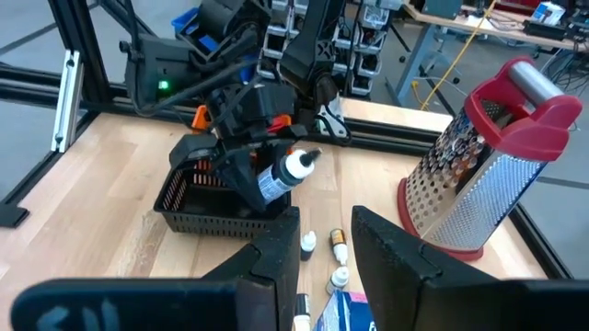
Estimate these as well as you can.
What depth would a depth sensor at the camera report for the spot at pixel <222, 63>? The spot at pixel <222, 63> sits about 32.5cm away.
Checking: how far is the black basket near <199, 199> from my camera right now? Depth: 42.1cm.
